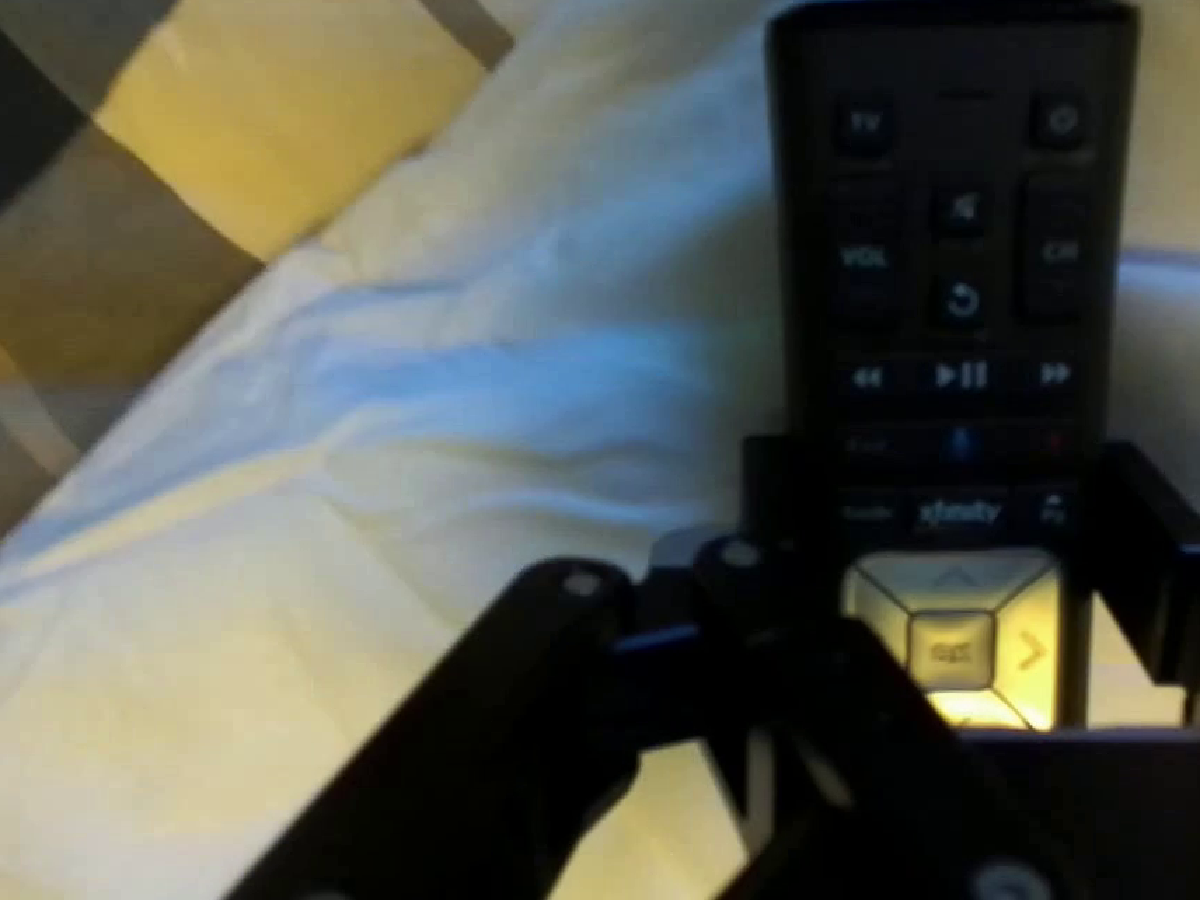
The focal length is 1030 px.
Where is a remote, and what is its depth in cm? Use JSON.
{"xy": [952, 98], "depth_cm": 12.8}
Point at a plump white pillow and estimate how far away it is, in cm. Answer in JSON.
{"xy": [460, 407], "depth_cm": 18.8}
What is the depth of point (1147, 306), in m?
0.157
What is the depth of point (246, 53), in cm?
20.8
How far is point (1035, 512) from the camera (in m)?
0.141
